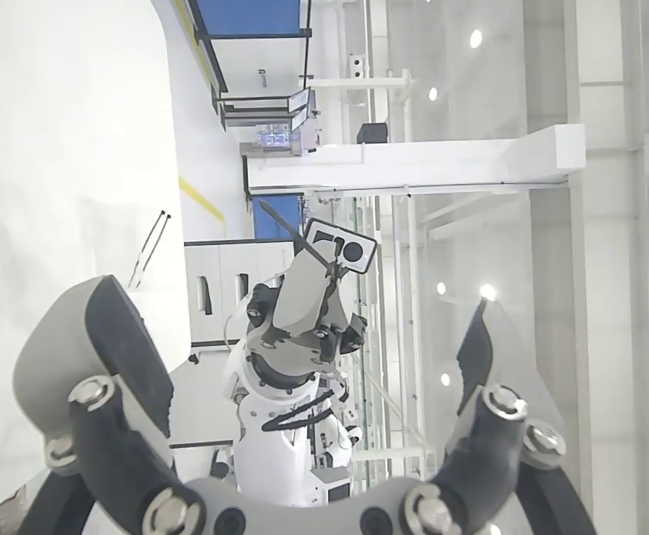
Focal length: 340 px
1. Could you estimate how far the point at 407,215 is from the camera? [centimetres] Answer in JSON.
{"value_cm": 460.1}
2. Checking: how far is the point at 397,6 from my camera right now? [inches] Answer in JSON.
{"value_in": 167.9}
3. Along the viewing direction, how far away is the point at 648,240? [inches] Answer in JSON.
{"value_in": 102.1}
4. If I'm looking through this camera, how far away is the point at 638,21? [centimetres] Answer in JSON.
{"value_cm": 272.6}
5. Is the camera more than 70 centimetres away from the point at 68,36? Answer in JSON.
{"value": false}
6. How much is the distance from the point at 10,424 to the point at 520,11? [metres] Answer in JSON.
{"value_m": 4.133}
